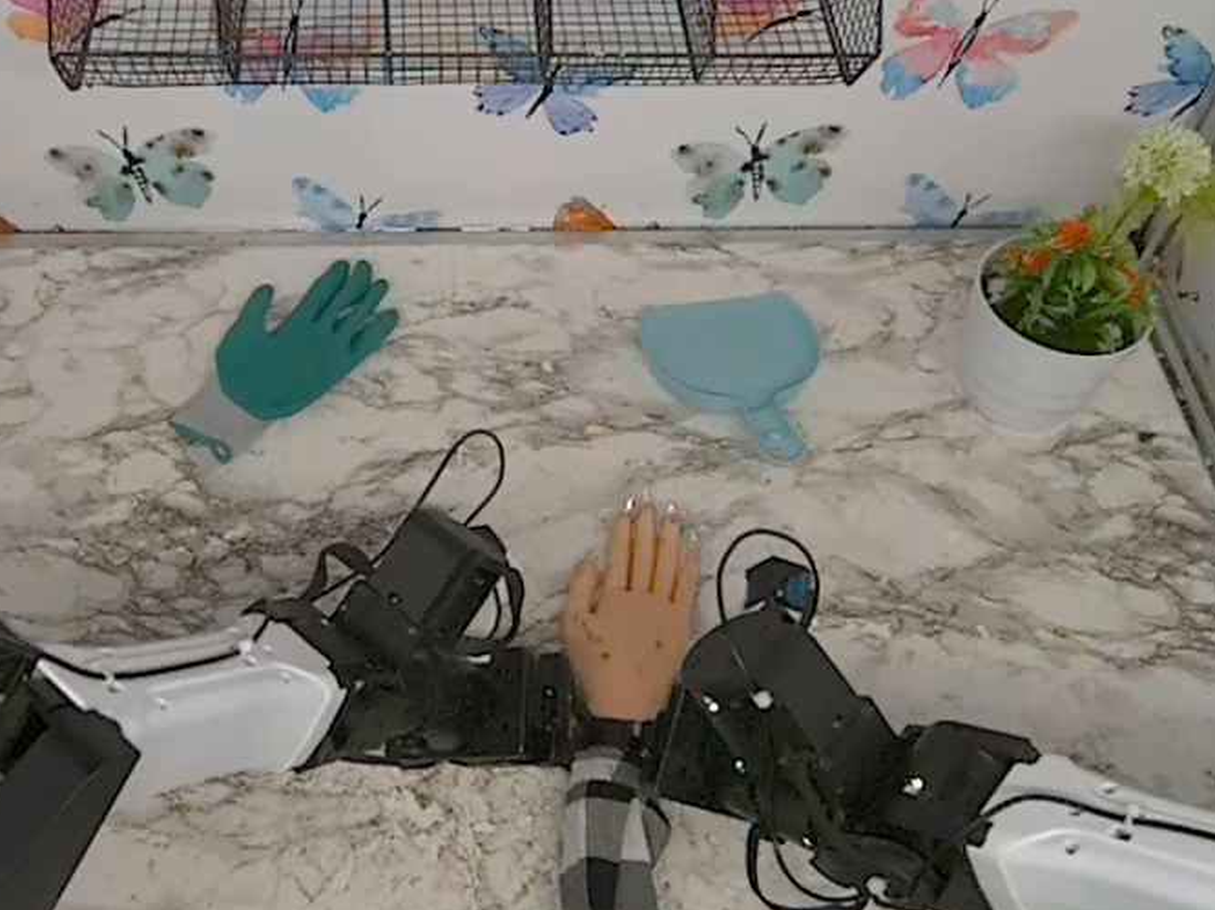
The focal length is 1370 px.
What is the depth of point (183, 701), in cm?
56.4
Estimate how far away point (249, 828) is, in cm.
90.0
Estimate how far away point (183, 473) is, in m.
1.08
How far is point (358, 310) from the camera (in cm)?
117.0
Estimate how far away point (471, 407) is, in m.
1.12
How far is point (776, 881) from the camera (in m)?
0.88
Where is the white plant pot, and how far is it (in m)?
(1060, 338), 1.028 m
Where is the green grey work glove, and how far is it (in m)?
(267, 371), 1.135 m
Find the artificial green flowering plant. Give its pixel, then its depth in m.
(1049, 281), 0.973 m
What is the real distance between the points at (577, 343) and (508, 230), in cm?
17.1
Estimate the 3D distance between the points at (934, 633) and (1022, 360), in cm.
21.4
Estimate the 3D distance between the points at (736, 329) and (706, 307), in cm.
4.1
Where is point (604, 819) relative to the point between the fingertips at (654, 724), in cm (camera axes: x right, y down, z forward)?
-3.5, 5.1, -2.8
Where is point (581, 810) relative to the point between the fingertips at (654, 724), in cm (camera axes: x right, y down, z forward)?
-4.8, 4.8, -1.9
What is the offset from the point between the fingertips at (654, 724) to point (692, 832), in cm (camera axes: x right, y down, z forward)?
3.0, 7.8, 2.9
